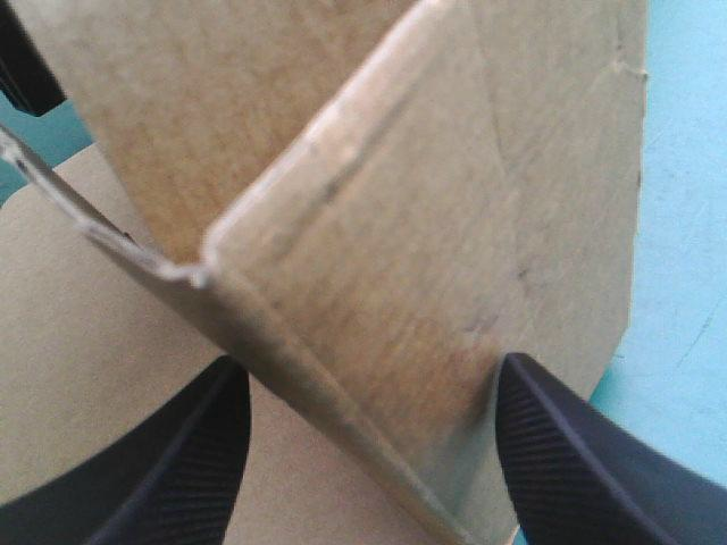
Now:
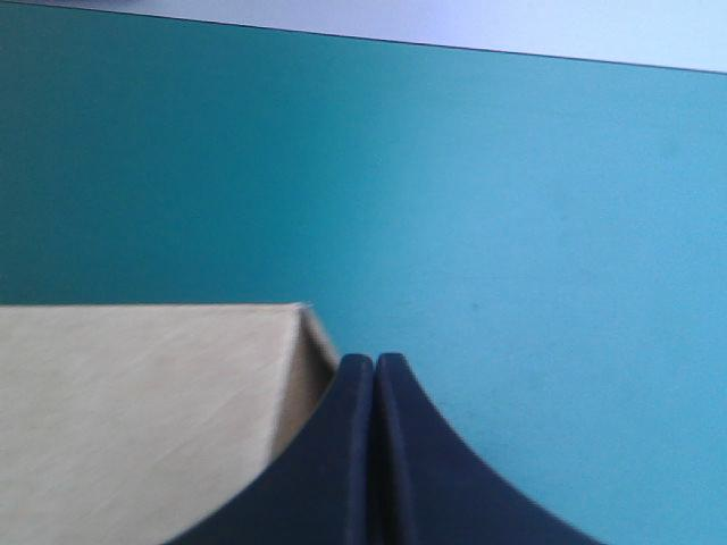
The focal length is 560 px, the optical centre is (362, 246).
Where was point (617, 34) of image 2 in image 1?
out of view
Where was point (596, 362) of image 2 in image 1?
out of view
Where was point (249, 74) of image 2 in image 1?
out of view
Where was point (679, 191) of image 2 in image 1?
out of view
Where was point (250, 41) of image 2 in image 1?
out of view
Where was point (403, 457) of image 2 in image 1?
on the gripper
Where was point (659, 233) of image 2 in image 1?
out of view
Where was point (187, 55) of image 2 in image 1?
out of view
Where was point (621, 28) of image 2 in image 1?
out of view
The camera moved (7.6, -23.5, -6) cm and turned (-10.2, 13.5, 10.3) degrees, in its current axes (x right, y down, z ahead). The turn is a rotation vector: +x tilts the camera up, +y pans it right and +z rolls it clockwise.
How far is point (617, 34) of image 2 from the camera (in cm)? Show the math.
Same point in image 1: out of view, so can't triangulate
Estimated depth ≈ 43.9 cm
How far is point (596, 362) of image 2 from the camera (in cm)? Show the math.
Same point in image 1: out of view, so can't triangulate
Estimated depth ≈ 35.0 cm
